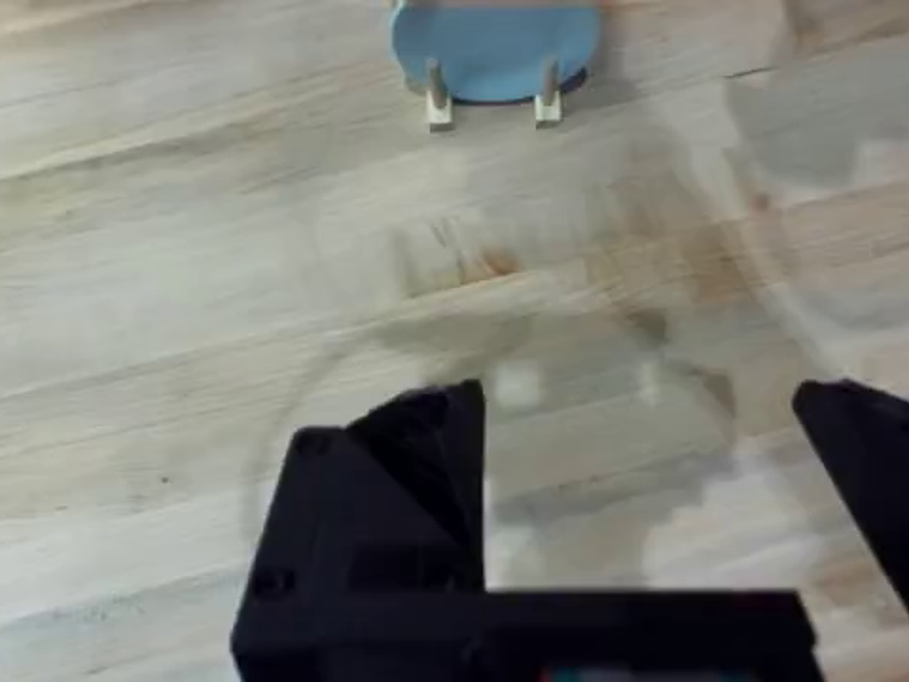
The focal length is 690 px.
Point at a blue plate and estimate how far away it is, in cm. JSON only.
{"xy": [493, 44], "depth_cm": 37.7}
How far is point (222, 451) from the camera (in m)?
0.439
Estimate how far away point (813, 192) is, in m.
0.442
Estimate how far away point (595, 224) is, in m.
0.442
